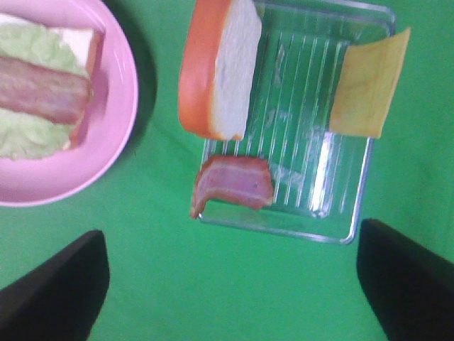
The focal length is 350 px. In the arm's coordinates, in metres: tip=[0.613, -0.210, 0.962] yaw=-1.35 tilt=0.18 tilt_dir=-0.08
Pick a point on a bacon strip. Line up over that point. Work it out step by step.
Bacon strip: at (52, 95)
Going straight down, the gripper lands at: (210, 154)
Error right in the image ~ -0.130 m
Error up in the image ~ 0.045 m
Image right, in the arm's axes = (cos(yaw), sin(yaw)) = (cos(-1.35), sin(-1.35)) = (0.219, -0.976)
Image up, in the arm's axes = (-sin(yaw), cos(yaw)) = (0.976, 0.219)
Move = error right * image right + error up * image up = -0.130 * (0.219, -0.976) + 0.045 * (0.976, 0.219) = (0.015, 0.137) m
Goal = tip + move = (0.613, -0.210) + (0.015, 0.137) = (0.628, -0.073) m
Length of the move = sqrt(0.015**2 + 0.137**2) = 0.138 m
Lined up before moving (within 0.02 m)? 0.138 >= 0.02, so no
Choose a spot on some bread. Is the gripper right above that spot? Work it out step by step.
Bread: at (218, 65)
Going straight down, the gripper lands at: (210, 154)
Error right in the image ~ 0.001 m
Error up in the image ~ 0.065 m
Image right, in the arm's axes = (cos(yaw), sin(yaw)) = (cos(-1.35), sin(-1.35)) = (0.219, -0.976)
Image up, in the arm's axes = (-sin(yaw), cos(yaw)) = (0.976, 0.219)
Move = error right * image right + error up * image up = 0.001 * (0.219, -0.976) + 0.065 * (0.976, 0.219) = (0.064, 0.013) m
Goal = tip + move = (0.613, -0.210) + (0.064, 0.013) = (0.677, -0.197) m
Length of the move = sqrt(0.064**2 + 0.013**2) = 0.065 m
Lined up (within 0.02 m)? 0.065 >= 0.02, so no
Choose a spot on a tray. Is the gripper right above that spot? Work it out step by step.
Tray: at (317, 165)
Going straight down, the gripper lands at: (210, 154)
Error right in the image ~ 0.103 m
Error up in the image ~ -0.017 m
Image right, in the arm's axes = (cos(yaw), sin(yaw)) = (cos(-1.35), sin(-1.35)) = (0.219, -0.976)
Image up, in the arm's axes = (-sin(yaw), cos(yaw)) = (0.976, 0.219)
Move = error right * image right + error up * image up = 0.103 * (0.219, -0.976) + (-0.017) * (0.976, 0.219) = (0.006, -0.104) m
Goal = tip + move = (0.613, -0.210) + (0.006, -0.104) = (0.619, -0.314) m
Length of the move = sqrt(0.006**2 + (-0.104)**2) = 0.104 m
Lined up (within 0.02 m)? 0.104 >= 0.02, so no
